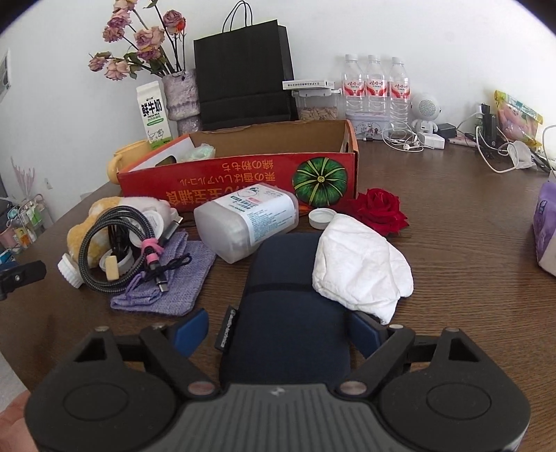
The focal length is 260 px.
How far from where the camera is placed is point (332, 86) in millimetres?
508

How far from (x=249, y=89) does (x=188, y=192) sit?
1.418 feet

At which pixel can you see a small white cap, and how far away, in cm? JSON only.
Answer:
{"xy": [321, 218], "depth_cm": 26.2}

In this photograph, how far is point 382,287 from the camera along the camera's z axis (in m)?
0.163

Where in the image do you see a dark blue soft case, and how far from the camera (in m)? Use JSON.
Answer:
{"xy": [288, 313], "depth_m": 0.146}

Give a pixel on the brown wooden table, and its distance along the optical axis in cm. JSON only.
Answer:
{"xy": [468, 208], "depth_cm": 27.5}

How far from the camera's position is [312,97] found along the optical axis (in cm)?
54.4

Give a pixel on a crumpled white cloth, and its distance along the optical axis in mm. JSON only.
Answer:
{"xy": [361, 264], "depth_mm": 174}

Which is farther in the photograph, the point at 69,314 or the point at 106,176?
the point at 106,176

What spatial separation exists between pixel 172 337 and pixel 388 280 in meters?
0.142

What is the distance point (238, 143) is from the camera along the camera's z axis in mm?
481

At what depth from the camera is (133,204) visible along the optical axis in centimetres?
26.2

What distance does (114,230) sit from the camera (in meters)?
0.247

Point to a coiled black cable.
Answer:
[111,250]

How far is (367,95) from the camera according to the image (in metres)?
0.563

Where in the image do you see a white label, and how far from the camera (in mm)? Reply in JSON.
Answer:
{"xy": [269, 212], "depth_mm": 228}

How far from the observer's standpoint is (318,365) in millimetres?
120

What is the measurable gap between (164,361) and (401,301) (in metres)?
0.169

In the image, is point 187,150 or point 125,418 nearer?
point 125,418

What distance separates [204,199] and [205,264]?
0.380 ft

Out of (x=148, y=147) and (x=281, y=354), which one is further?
(x=148, y=147)

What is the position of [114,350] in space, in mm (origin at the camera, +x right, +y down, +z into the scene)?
(-53, 32, 67)

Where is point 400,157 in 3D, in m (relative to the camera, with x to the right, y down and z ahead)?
(0.237, -0.184, 0.443)
